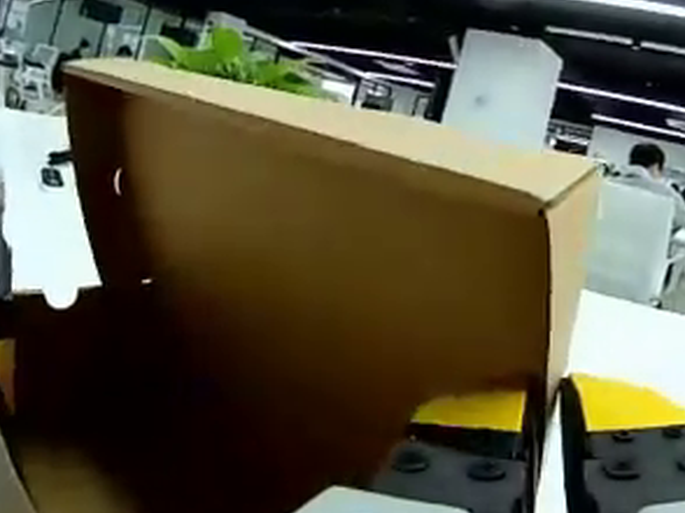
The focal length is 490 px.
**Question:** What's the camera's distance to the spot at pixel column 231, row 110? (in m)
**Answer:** approx. 0.130 m

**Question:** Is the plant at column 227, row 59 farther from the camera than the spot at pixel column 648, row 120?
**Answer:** nope

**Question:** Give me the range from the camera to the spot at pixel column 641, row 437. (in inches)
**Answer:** approx. 2.9 in

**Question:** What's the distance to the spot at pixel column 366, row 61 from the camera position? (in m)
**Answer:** approx. 5.115 m

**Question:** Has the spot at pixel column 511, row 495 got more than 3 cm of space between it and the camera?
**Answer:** yep

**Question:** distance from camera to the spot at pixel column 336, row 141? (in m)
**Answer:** approx. 0.106 m

